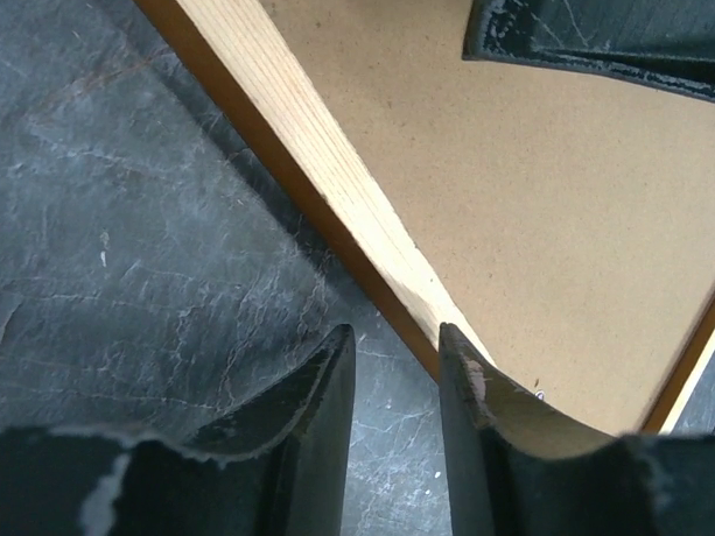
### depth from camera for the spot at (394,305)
0.15 metres

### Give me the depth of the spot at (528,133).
0.18 metres

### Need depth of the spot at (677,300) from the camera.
0.27 metres

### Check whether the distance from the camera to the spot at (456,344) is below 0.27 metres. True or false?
true

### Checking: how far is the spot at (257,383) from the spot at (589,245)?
0.15 metres

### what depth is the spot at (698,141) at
0.25 metres

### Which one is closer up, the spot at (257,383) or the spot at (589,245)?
the spot at (257,383)

